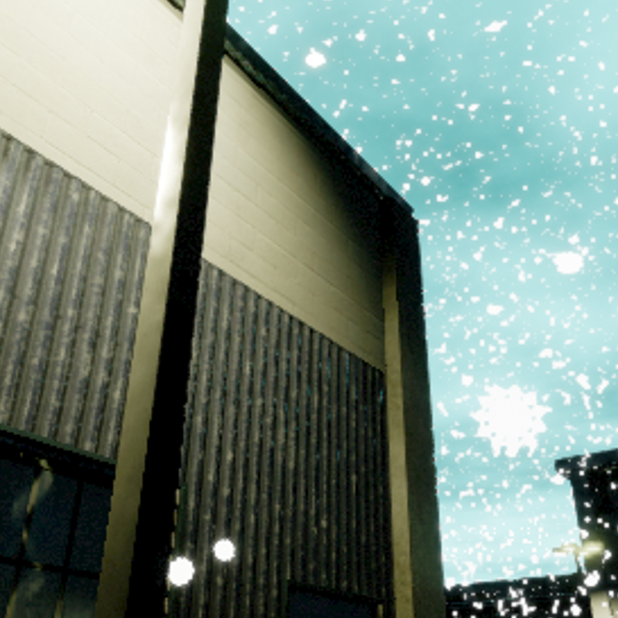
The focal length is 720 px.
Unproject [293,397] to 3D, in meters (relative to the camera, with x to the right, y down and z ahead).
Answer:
(-0.15, 0.82, 6.74)

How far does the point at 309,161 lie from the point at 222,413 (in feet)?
11.7

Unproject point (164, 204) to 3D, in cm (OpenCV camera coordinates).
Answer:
(-68, -49, 341)

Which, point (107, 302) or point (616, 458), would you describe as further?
point (616, 458)

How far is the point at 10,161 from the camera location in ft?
16.0

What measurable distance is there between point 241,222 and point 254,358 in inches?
52.6

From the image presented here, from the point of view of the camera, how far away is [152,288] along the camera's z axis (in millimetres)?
3187

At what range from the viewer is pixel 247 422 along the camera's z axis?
6.11 m

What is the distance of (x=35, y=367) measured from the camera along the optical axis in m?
4.59

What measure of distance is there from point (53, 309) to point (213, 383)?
1543 millimetres

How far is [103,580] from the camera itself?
2.62 m

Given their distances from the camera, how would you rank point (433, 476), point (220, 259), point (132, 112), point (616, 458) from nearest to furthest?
point (132, 112)
point (220, 259)
point (433, 476)
point (616, 458)

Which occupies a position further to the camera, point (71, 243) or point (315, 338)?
point (315, 338)

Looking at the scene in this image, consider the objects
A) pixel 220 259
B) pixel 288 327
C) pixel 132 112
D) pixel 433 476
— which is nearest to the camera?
pixel 132 112

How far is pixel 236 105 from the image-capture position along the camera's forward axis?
7388 mm

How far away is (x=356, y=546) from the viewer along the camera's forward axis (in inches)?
271

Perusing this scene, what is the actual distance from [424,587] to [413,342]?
2.78m

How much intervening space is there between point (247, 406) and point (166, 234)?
3.10 m

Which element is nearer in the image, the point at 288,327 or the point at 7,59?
the point at 7,59

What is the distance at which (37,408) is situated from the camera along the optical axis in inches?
178

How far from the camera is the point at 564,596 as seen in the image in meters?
49.7

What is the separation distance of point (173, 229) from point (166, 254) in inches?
5.0

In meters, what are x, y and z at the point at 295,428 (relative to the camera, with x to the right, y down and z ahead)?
(-0.13, 1.10, 6.63)
